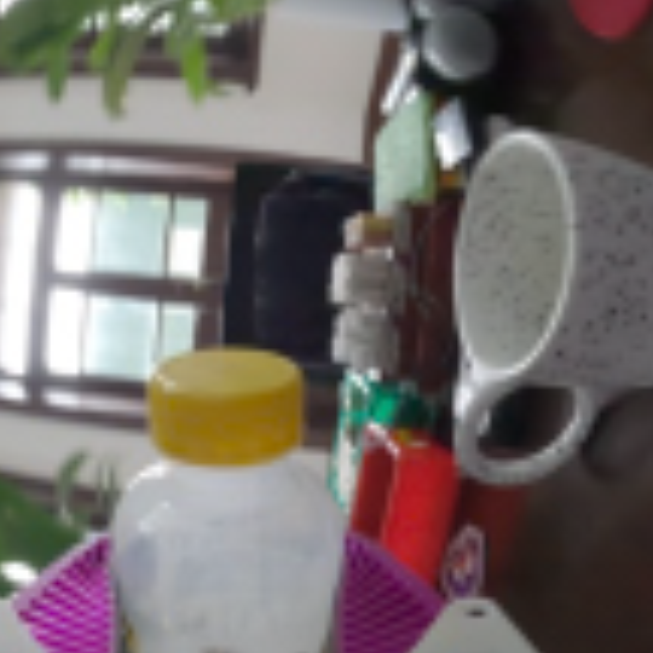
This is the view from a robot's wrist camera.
Estimate the distance that separates pixel <281, 87> and pixel <87, 129>.
(1) 2.31 metres
(2) 4.06 metres
(3) 0.75 metres
(4) 1.31 metres

4

how far away is pixel <631, 329> from the camera in this shot
(1) 0.50 metres
(2) 0.14 metres
(3) 0.26 metres

2

Is pixel <63, 190> set back farther from the camera than pixel <39, 3>?
(1) No
(2) Yes

2

